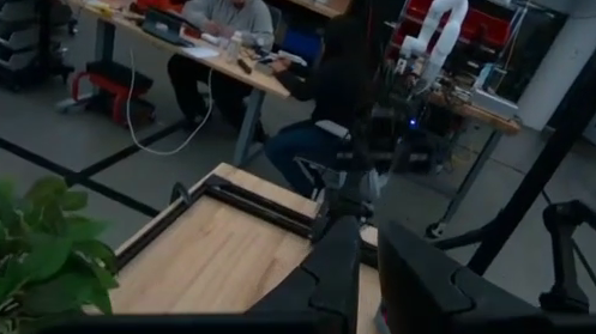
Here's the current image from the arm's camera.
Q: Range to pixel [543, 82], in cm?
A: 465.1 centimetres
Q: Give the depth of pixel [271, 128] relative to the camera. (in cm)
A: 327.2 centimetres
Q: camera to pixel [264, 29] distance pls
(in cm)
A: 283.3 centimetres
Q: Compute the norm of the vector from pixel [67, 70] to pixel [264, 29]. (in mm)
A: 1596 millimetres
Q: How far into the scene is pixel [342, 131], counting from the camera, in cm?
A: 213.8 centimetres
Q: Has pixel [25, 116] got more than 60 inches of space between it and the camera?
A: Yes
